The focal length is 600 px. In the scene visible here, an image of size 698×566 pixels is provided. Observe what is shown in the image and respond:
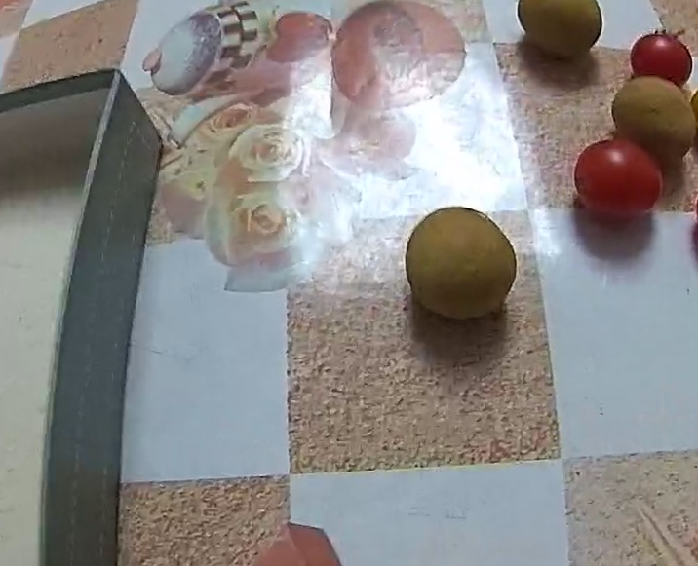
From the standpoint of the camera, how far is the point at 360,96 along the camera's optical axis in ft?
0.586

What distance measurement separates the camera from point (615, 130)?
0.156 metres

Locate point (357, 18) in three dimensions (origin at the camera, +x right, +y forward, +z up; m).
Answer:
(0.002, 0.194, 0.093)

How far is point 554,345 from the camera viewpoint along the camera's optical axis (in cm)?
14.0

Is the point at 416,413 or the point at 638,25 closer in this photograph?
the point at 416,413

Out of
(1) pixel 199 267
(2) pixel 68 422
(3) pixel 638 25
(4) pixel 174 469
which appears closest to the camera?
(2) pixel 68 422

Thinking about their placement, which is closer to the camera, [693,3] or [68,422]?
[68,422]

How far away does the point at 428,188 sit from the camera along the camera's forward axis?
162 millimetres

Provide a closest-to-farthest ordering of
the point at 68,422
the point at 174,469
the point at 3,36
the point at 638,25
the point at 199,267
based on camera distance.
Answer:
1. the point at 68,422
2. the point at 174,469
3. the point at 199,267
4. the point at 638,25
5. the point at 3,36

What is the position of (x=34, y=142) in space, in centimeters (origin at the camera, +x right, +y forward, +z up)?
(-10.1, 17.5, 5.1)

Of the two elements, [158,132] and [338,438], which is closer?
[338,438]

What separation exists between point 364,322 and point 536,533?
0.065 metres

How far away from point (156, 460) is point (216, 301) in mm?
44

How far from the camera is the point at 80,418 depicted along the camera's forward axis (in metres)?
0.124

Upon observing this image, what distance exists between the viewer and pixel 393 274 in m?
0.153

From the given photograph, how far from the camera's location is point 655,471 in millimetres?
124

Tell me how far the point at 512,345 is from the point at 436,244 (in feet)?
0.105

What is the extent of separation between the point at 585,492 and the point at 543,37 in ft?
0.435

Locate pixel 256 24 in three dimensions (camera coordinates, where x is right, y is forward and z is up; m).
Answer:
(-0.033, 0.200, 0.094)

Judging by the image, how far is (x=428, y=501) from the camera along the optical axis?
0.423ft

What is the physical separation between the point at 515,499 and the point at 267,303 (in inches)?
3.07

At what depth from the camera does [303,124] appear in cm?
17.7
